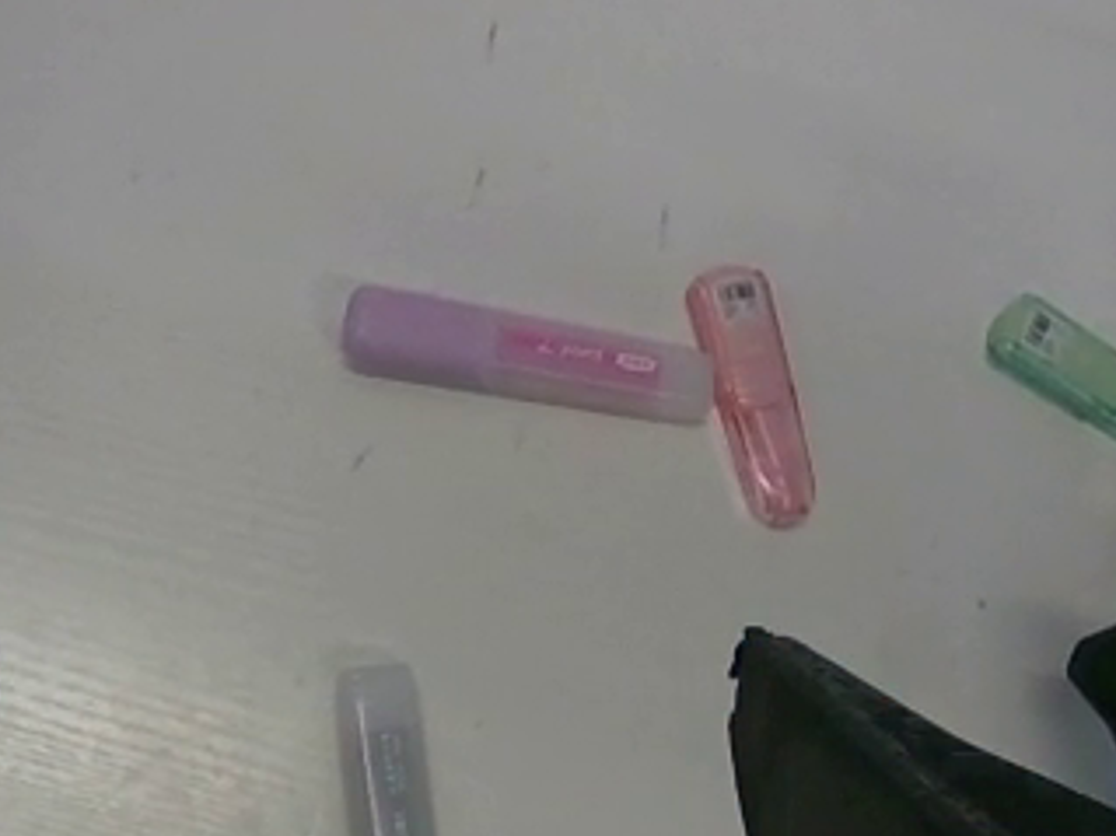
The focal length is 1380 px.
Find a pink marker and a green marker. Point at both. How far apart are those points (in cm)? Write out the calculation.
Pink marker: pixel (400, 337), depth ≈ 41.4 cm
Green marker: pixel (1040, 344), depth ≈ 45.6 cm
Offset across the image ≈ 21.3 cm
Depth offset = 45.6 - 41.4 = 4.2 cm
Straight-line distance = √(offset across the image² + depth offset²) = √(21.3² + 4.2²) = 21.7 cm
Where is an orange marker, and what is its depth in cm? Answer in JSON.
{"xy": [379, 711], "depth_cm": 38.9}
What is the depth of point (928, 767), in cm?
10.0
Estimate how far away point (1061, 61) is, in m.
0.505
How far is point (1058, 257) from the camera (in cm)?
48.2
